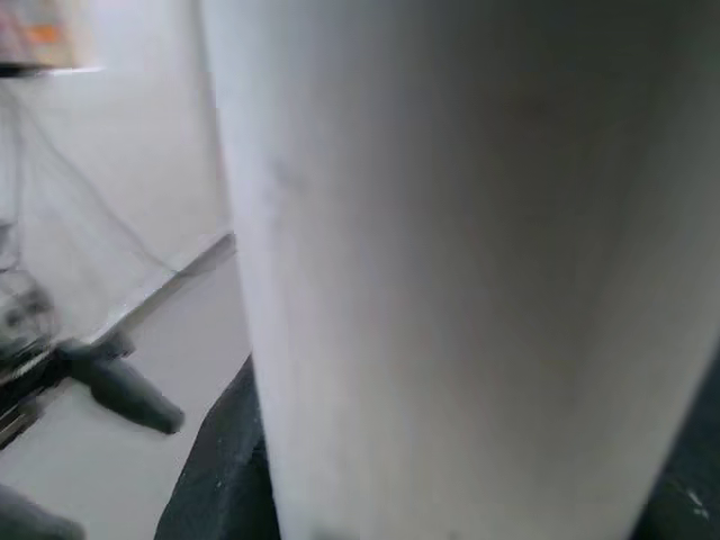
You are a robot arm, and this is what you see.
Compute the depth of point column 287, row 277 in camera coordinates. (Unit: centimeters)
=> about 5.1 centimeters
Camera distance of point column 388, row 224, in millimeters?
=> about 43 millimeters
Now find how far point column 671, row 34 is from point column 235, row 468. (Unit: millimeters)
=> about 67 millimeters
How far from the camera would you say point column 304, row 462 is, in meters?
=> about 0.061 meters
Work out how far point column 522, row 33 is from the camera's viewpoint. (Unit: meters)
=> about 0.035 meters
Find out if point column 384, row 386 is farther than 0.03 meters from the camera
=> yes
